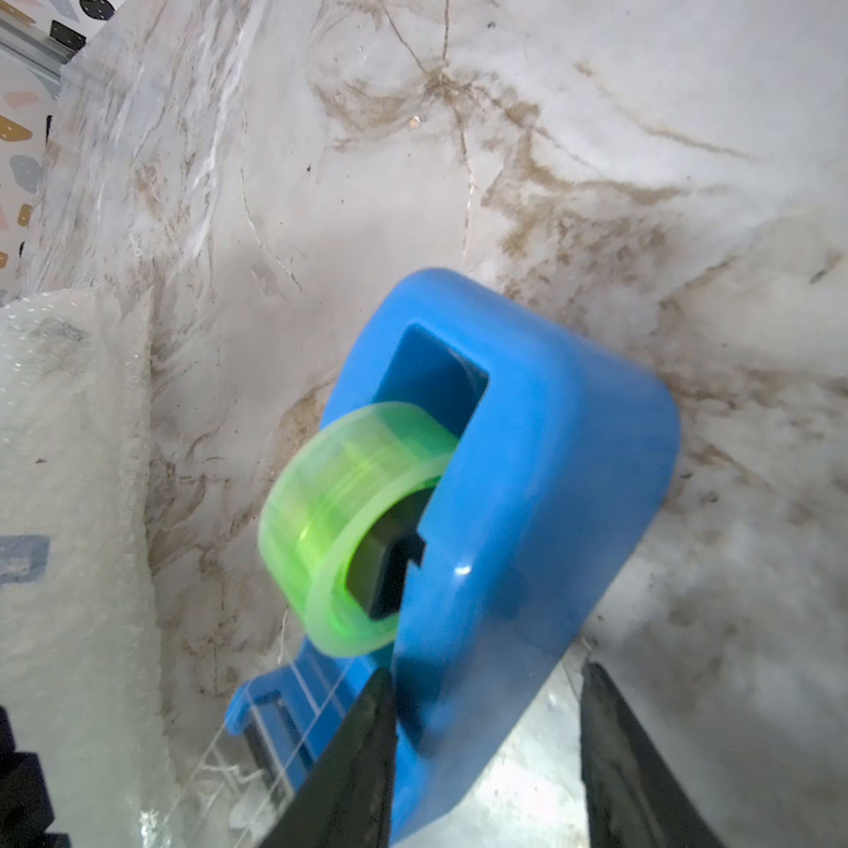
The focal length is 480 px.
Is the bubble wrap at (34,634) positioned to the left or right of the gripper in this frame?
Left, judging by the image.
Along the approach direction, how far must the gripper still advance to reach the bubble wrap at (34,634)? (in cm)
Estimated 7.8 cm.
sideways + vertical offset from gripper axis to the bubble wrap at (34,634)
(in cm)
The gripper should go 19.4 cm left and 7.8 cm down.
